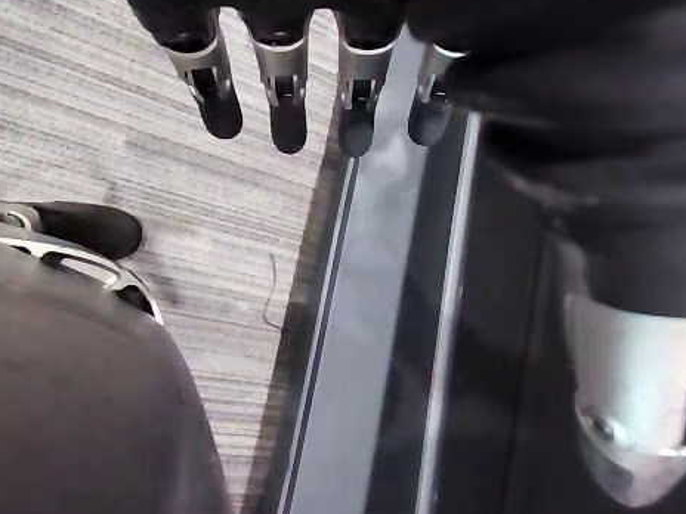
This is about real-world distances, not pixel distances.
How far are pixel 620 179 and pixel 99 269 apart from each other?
0.769 ft

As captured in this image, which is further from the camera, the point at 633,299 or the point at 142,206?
the point at 142,206

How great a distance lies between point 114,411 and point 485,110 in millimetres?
110

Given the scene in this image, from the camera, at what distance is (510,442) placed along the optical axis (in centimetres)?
62.0

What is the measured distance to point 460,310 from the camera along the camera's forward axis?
59.1 centimetres

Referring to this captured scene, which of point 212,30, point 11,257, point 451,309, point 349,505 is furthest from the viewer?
point 451,309

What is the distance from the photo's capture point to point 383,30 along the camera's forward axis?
10.8 centimetres

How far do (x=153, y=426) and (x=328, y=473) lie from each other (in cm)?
43.9

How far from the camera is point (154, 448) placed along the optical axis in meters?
0.111

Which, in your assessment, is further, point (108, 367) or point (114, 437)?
point (108, 367)

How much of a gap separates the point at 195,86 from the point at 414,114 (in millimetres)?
72

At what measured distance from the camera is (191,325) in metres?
0.578

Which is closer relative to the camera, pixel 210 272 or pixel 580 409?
pixel 580 409

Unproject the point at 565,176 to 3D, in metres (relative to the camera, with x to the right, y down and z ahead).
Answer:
(0.032, -0.012, 0.065)

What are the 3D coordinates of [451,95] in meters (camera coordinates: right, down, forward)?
(0.018, -0.026, 0.072)

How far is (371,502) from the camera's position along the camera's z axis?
528 mm

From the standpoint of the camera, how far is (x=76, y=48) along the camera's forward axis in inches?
20.67

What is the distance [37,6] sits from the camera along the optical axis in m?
0.509

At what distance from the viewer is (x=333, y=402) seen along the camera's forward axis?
51.4 cm

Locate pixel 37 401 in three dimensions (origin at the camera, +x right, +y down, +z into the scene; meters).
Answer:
(-0.070, 0.033, 0.103)

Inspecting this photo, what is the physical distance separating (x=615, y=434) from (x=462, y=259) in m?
0.518

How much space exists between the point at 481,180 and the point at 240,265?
0.346 meters

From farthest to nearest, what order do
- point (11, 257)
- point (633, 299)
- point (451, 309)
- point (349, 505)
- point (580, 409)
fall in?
point (451, 309) → point (349, 505) → point (11, 257) → point (580, 409) → point (633, 299)
